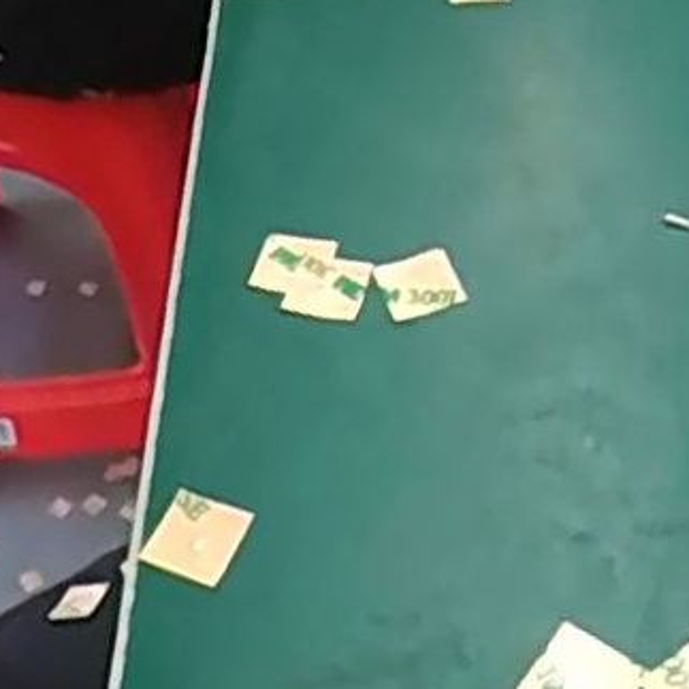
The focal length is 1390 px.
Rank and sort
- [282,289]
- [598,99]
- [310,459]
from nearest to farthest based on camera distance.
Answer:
1. [310,459]
2. [282,289]
3. [598,99]

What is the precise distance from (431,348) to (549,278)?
1.16 inches

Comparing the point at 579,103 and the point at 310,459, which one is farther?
the point at 579,103

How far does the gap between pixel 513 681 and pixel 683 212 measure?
0.361ft

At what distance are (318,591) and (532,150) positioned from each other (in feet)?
0.382

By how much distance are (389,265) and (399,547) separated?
0.063 metres

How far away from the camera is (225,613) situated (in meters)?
0.236

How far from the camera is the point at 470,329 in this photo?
27.1 cm

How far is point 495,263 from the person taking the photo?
281 millimetres

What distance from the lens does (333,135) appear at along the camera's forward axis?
1.016ft

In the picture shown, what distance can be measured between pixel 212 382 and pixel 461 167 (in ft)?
0.252

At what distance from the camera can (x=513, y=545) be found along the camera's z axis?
0.784 feet

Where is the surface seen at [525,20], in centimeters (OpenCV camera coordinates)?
(4.4, -7.9, 33.5)

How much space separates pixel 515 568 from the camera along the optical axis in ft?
0.775

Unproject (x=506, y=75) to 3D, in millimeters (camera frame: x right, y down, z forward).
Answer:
(38, -63, 321)

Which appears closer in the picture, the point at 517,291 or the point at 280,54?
the point at 517,291

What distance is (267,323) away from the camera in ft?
0.905

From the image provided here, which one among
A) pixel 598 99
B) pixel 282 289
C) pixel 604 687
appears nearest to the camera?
pixel 604 687

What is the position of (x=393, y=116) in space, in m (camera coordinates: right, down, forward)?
(0.011, -0.052, 0.312)

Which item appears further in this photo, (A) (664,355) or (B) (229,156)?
(B) (229,156)

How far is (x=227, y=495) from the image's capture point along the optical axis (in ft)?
0.822

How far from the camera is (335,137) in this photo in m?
0.308

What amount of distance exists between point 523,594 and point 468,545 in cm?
1.3
